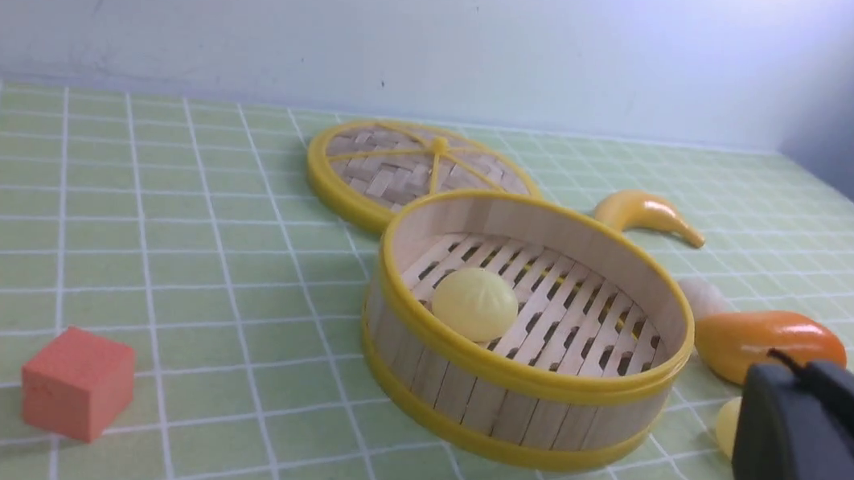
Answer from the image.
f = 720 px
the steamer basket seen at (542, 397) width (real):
19.0 centimetres
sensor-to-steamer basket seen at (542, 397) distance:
39.3 centimetres
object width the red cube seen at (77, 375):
5.3 centimetres
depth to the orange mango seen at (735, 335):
53.1 centimetres
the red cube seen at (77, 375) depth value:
33.4 centimetres
